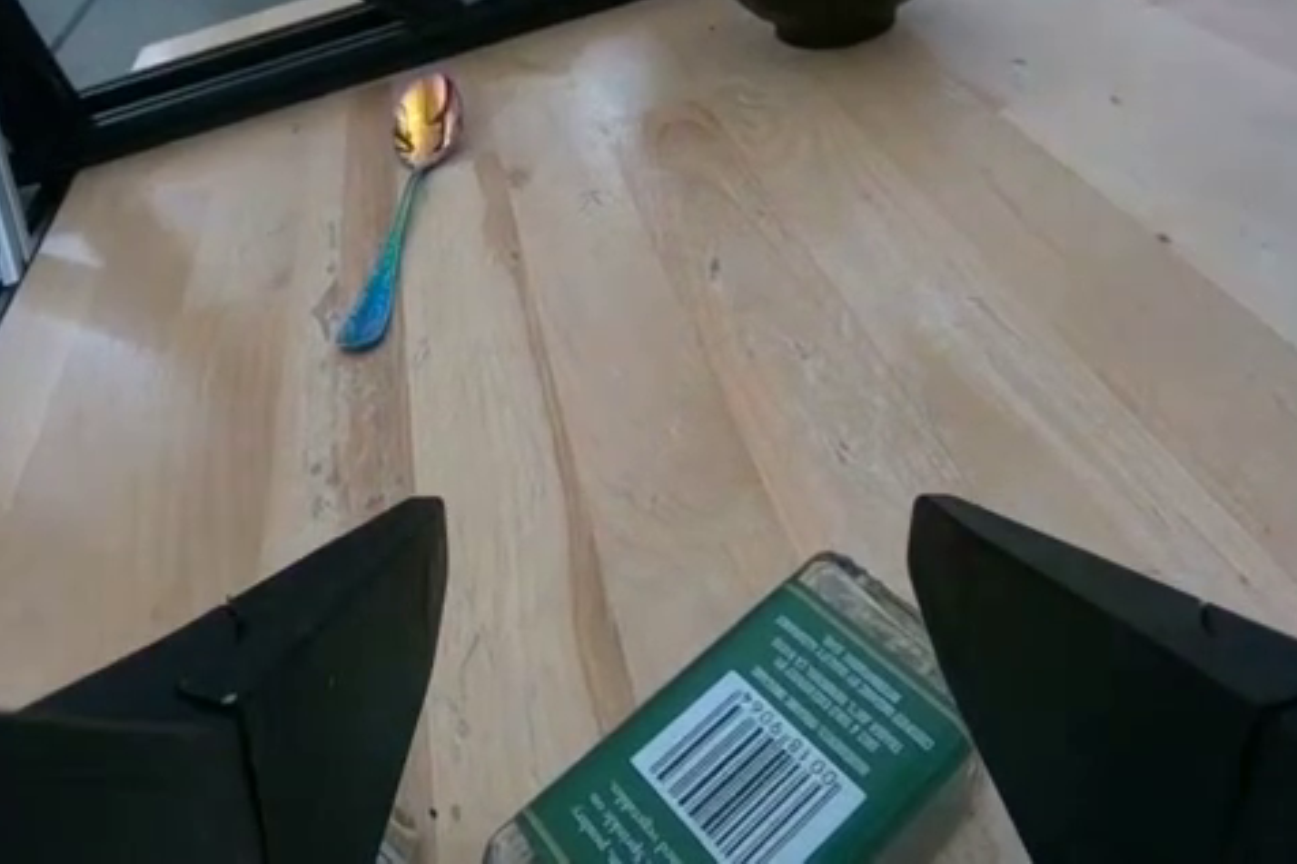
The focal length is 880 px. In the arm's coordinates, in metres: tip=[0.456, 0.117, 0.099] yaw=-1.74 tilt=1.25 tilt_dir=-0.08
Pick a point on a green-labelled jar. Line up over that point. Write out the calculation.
Green-labelled jar: pixel (764, 742)
Spot straight below the gripper: (739, 731)
Gap right in the image ≈ 0.003 m
Gap up in the image ≈ -0.001 m
Image right, in the arm's axes = (cos(yaw), sin(yaw)) = (cos(-1.74), sin(-1.74)) = (-0.168, -0.986)
Image up, in the arm's axes = (-sin(yaw), cos(yaw)) = (0.986, -0.168)
Move = gap right × image right + gap up × image up = 0.003 × (-0.168, -0.986) + (-0.001) × (0.986, -0.168) = (-0.001, -0.003) m
Goal = tip + move = (0.456, 0.117) + (-0.001, -0.003) = (0.455, 0.114) m
Length of the move = √((-0.001)² + (-0.003)²) = 0.003 m
Already lined up (within 0.02 m)? 0.003 < 0.02, so yes
